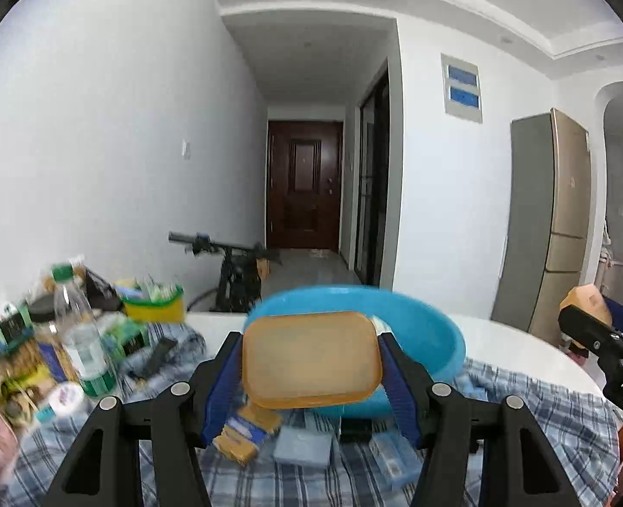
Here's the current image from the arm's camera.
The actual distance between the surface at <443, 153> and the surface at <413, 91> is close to 46.1 cm.
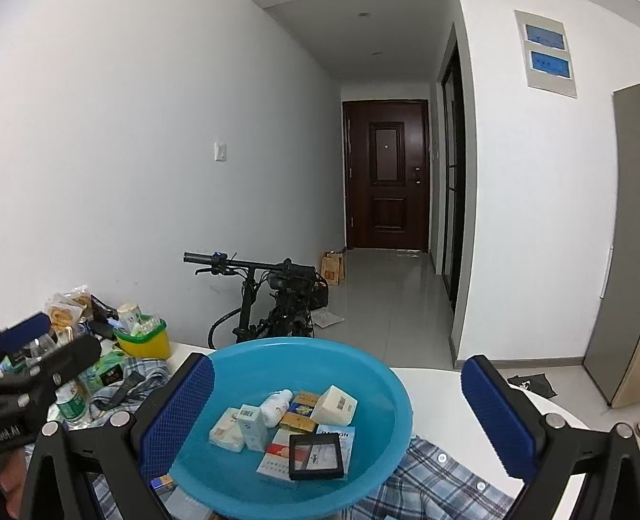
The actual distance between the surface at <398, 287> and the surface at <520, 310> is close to 156.8 cm.
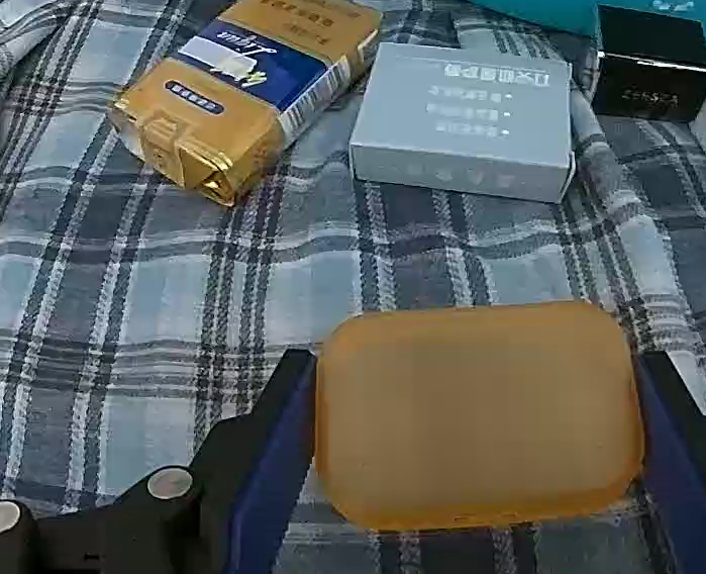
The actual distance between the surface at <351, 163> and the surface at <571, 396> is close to 10.4 cm.
